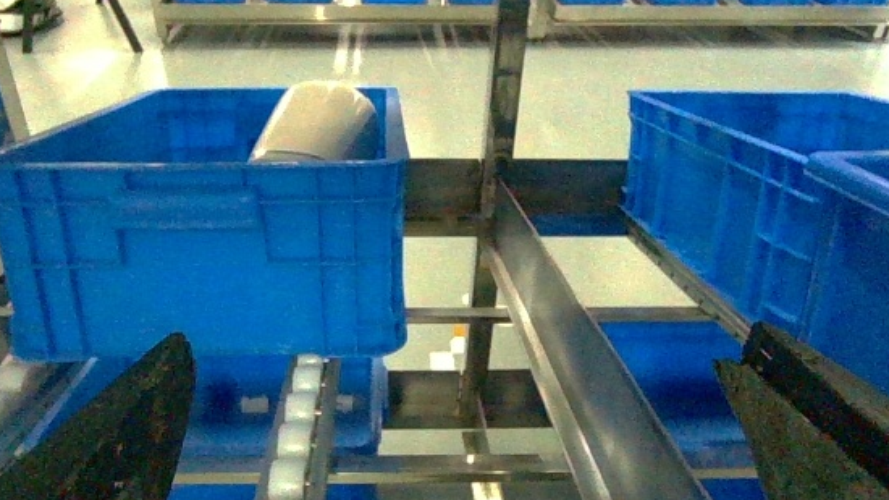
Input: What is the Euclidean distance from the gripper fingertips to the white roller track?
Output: around 379 mm
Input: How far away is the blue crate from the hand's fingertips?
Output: around 407 mm
